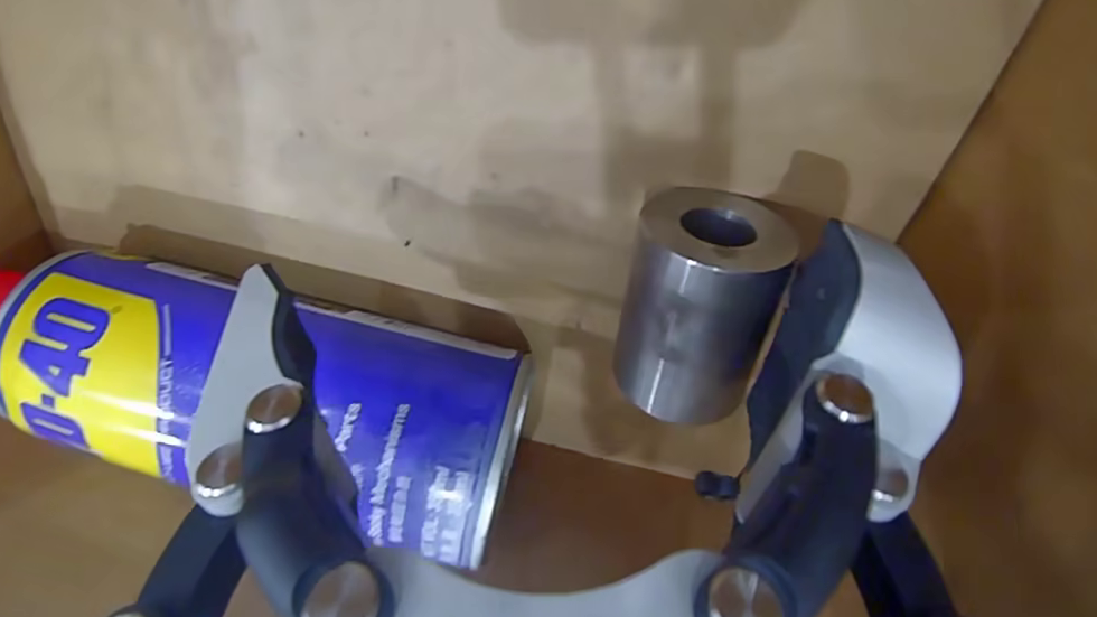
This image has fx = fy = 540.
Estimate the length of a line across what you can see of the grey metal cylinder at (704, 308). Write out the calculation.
Physical span ≈ 3.2 cm
Edges: (626, 293), (771, 321)
Span in the image = √((771 - 626)² + (321 - 293)²) = 148 px
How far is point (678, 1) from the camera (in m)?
0.121
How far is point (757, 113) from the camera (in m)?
0.132
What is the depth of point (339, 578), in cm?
5.9
